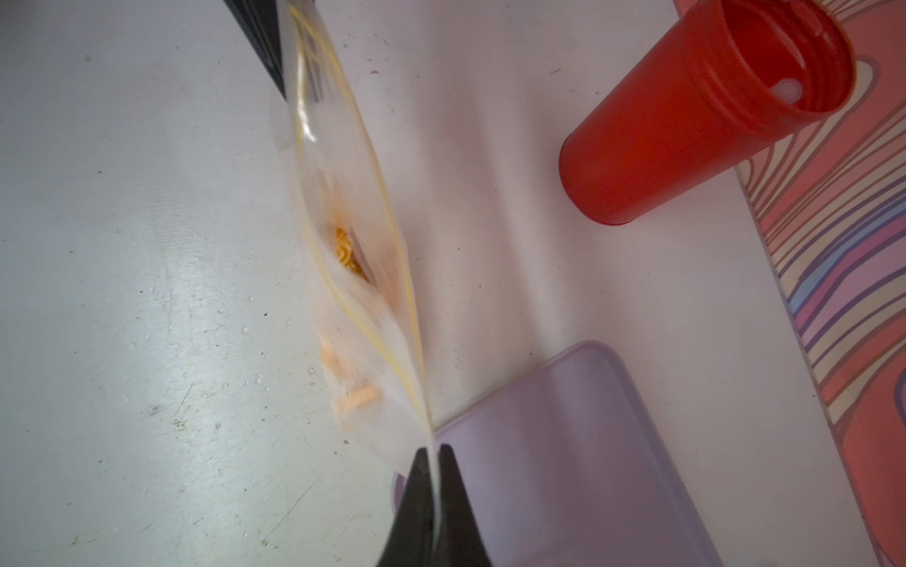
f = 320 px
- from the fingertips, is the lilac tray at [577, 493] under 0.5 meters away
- yes
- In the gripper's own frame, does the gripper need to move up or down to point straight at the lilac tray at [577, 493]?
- It's down in the gripper's frame.
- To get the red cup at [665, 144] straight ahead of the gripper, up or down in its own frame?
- Shift up.
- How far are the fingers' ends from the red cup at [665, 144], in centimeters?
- Estimated at 25.9 centimeters.
